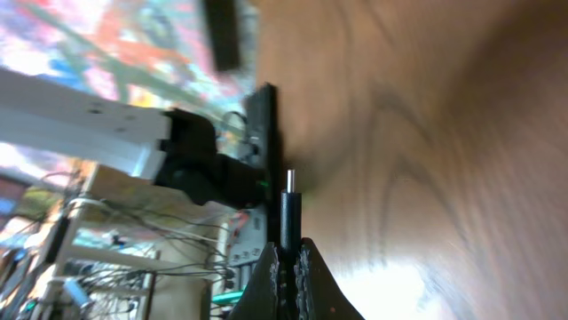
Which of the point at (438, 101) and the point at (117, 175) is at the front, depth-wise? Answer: point at (438, 101)
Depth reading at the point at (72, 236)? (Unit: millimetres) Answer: 1143
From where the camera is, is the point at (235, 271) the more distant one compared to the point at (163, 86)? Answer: no
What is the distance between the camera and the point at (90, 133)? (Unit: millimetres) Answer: 257
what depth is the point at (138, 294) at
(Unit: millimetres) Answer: 2011
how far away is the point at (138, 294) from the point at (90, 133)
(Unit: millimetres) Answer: 2177
